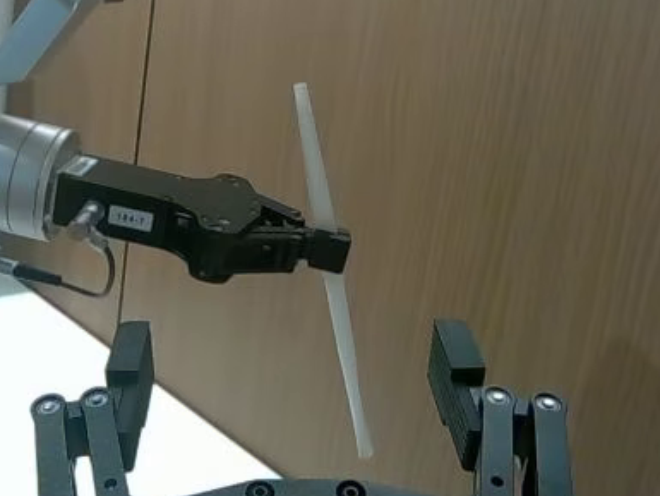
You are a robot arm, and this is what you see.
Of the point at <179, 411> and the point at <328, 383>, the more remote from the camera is the point at <179, 411>.
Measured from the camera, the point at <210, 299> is 67 cm away.
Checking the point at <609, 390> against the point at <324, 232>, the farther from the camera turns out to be the point at <609, 390>.
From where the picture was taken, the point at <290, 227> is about 33 cm away.
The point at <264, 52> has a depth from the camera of 59 cm.
